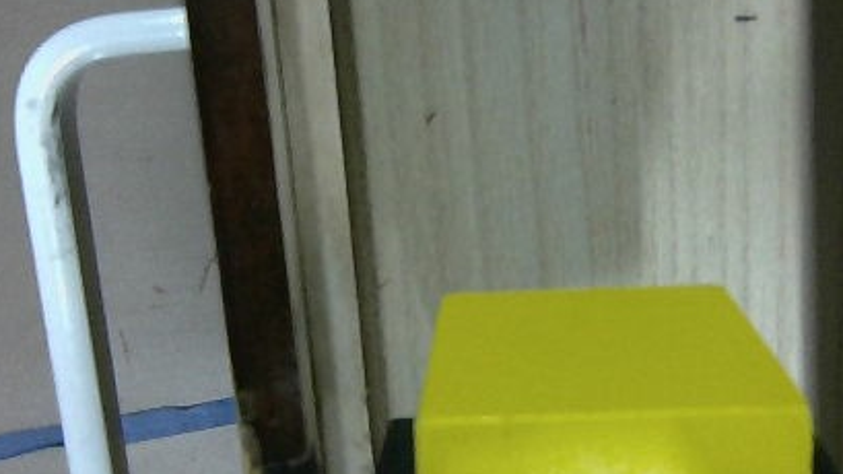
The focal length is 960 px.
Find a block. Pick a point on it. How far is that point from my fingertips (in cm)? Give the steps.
Where the fingertips would meet: at (594, 468), depth ≈ 16.0 cm
Block: at (613, 439), depth ≈ 12.4 cm
Forward = object depth − fingertip depth = 12.4 − 16.0 = -3.6 cm
Right of the fingertips ≈ 0.0 cm
Down from the fingertips ≈ -1.7 cm
Straight-line distance = √(forward² + right² + down²) = √((-3.6)² + 0.0² + (-1.7)²) = 4.0 cm
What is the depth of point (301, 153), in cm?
18.9
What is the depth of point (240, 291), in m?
0.137
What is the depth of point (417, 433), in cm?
12.4
